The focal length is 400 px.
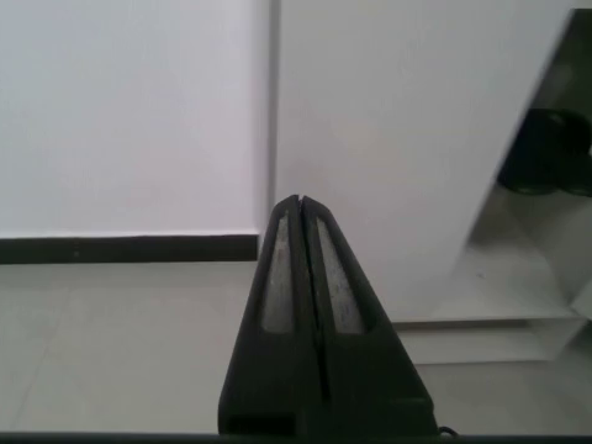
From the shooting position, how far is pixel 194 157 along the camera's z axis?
58.9 centimetres

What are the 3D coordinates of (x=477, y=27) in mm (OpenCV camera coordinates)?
(132, -142, 302)

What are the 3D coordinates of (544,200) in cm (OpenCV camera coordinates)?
(36.6, -3.2, 61.6)

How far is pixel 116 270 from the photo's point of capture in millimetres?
674

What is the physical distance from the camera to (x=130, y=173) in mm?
591

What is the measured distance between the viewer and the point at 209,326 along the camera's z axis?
620 millimetres

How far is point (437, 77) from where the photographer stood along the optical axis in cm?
32.2

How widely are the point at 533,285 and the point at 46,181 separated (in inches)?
28.85

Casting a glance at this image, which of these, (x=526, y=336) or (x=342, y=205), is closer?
(x=342, y=205)

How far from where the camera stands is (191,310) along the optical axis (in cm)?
63.6

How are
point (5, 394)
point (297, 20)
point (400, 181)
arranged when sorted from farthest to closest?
point (5, 394) → point (400, 181) → point (297, 20)

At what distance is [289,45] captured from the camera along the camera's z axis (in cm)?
28.9

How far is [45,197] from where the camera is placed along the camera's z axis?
1.964 feet

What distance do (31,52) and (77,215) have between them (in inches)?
9.80

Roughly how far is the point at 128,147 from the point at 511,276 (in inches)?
22.98

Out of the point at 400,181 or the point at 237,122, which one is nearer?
the point at 400,181

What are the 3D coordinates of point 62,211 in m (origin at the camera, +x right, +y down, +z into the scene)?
(-0.376, -0.017, 0.615)

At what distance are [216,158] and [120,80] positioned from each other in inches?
6.54

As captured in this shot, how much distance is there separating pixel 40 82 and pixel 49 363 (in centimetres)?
39.5

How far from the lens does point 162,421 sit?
51.4cm

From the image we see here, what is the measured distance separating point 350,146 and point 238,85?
0.25 meters

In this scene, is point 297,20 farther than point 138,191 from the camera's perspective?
No

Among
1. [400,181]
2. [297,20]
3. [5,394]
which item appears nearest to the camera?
[297,20]
